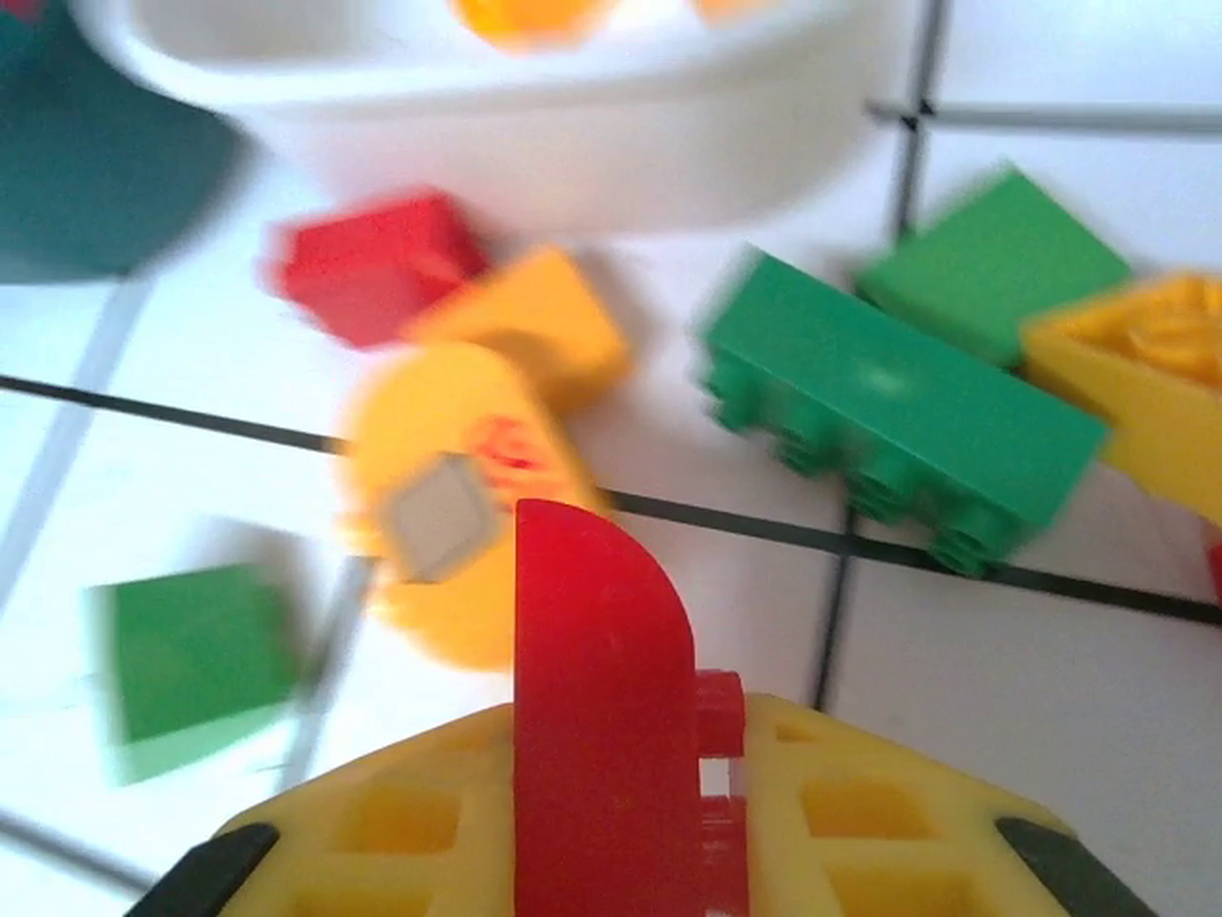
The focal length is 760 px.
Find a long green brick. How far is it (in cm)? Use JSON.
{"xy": [898, 430], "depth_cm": 11.7}
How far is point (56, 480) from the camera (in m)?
0.195
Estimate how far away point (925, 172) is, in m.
0.164
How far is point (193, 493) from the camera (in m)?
0.183
